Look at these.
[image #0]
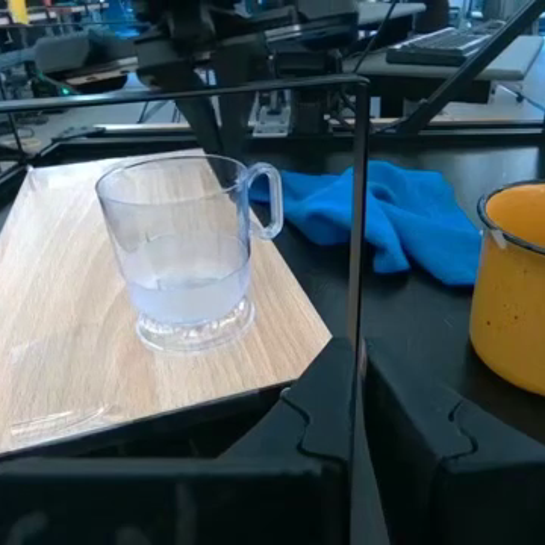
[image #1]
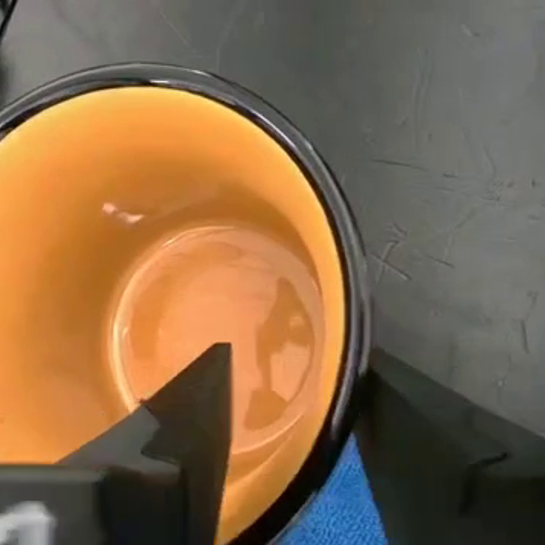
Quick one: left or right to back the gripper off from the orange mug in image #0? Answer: Left.
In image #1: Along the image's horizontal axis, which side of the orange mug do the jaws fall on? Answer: Right.
